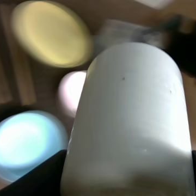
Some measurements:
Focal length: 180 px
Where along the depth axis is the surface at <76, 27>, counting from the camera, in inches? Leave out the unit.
20.7
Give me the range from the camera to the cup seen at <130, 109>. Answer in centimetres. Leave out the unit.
7.5
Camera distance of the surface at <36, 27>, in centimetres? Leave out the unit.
46.1
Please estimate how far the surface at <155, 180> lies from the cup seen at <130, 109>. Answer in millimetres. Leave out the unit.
30
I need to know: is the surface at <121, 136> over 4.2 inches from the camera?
No.
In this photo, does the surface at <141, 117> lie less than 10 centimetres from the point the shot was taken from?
Yes.
